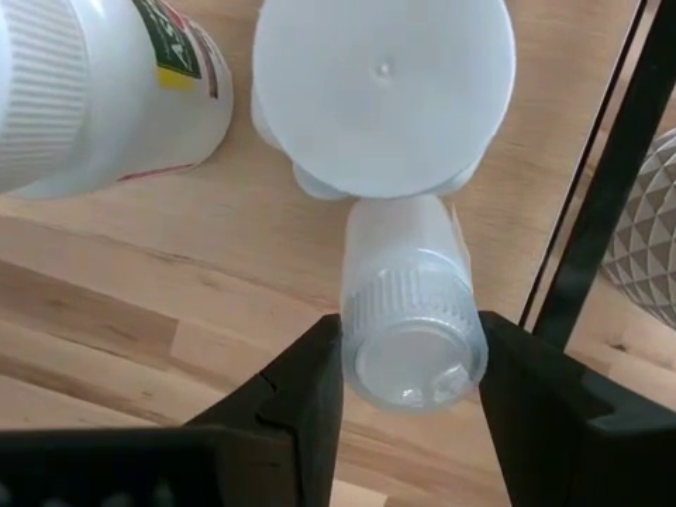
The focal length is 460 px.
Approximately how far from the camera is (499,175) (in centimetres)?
29.1

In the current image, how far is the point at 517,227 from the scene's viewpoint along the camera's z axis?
0.981 ft

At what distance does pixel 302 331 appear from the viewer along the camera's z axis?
32.6cm

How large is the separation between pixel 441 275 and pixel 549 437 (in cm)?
4.4

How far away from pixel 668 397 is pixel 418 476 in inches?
7.89

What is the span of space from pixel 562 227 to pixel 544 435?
26.4cm

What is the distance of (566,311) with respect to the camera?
0.405 ft

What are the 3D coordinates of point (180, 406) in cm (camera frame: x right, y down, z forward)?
(-11.5, 11.3, 34.5)

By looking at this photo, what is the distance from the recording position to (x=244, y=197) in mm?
303

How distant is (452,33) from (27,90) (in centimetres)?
6.0

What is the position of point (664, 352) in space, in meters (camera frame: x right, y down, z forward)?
(0.241, 0.074, 0.318)

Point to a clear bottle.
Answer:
(411,317)

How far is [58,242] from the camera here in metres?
0.318

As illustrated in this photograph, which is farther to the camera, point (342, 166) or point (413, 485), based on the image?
point (413, 485)

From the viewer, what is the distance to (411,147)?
71 millimetres

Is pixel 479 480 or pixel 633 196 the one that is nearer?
pixel 633 196

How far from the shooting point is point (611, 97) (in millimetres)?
275

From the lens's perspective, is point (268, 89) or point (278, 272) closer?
point (268, 89)
